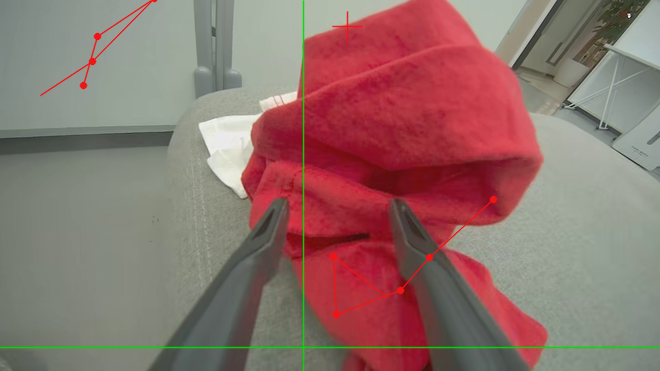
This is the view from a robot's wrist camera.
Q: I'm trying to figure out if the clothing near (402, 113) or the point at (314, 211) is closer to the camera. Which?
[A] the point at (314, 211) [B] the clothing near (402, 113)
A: [B] the clothing near (402, 113)
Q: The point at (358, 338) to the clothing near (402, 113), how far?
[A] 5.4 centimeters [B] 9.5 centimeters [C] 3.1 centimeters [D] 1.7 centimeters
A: [B] 9.5 centimeters
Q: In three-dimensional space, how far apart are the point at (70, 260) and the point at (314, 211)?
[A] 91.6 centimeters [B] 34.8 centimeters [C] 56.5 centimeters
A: [C] 56.5 centimeters
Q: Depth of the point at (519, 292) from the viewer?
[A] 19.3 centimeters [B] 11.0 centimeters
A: [A] 19.3 centimeters
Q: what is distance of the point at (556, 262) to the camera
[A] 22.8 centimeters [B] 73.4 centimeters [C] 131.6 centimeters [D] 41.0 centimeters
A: [A] 22.8 centimeters
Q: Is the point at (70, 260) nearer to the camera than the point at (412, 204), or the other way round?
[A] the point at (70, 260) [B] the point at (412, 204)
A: [B] the point at (412, 204)
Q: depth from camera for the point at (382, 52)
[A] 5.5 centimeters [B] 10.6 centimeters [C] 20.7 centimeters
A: [B] 10.6 centimeters
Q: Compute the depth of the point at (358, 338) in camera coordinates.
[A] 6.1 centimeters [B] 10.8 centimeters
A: [B] 10.8 centimeters
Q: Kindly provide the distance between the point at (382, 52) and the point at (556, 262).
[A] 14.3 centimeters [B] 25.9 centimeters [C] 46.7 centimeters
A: [B] 25.9 centimeters
